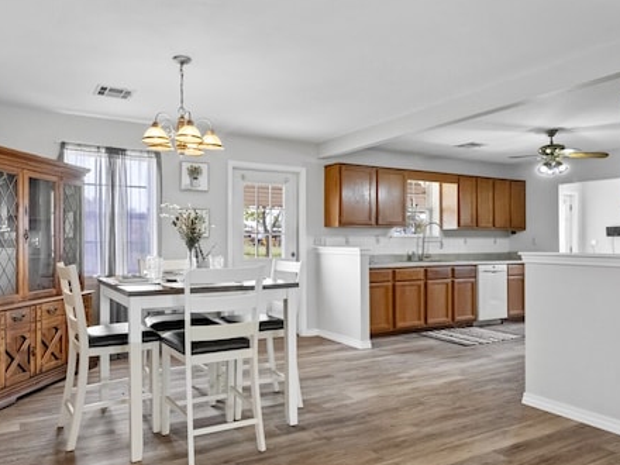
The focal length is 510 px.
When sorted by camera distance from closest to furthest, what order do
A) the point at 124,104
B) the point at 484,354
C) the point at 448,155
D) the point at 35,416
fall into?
the point at 35,416 → the point at 124,104 → the point at 484,354 → the point at 448,155

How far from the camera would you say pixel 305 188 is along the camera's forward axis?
6321 millimetres

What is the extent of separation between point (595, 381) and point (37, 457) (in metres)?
3.39

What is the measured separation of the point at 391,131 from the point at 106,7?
321cm

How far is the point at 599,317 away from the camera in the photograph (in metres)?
3.36

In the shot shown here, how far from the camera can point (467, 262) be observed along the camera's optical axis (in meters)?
6.92

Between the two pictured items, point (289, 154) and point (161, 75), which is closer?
point (161, 75)

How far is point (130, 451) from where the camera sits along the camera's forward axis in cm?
275

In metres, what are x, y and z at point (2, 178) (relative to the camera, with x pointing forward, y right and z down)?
(3.63, -2.25, -0.40)

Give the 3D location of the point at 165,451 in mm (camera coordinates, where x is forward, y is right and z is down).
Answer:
(2791, -808, 1224)

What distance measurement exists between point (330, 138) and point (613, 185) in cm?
421

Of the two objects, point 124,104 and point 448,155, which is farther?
point 448,155

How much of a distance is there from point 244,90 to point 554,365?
3.09 meters

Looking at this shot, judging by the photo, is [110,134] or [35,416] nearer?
[35,416]

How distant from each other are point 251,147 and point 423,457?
403cm

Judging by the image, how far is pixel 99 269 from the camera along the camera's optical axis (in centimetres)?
491

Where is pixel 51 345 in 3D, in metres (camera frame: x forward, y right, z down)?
(4.03, -2.10, 0.92)

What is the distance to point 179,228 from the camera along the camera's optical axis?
338cm

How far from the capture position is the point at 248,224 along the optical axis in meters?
5.97

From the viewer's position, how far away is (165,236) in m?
5.30

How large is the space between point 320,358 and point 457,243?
3660 mm

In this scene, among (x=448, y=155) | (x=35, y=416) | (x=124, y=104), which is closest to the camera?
(x=35, y=416)

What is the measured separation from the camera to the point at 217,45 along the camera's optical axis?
3236mm
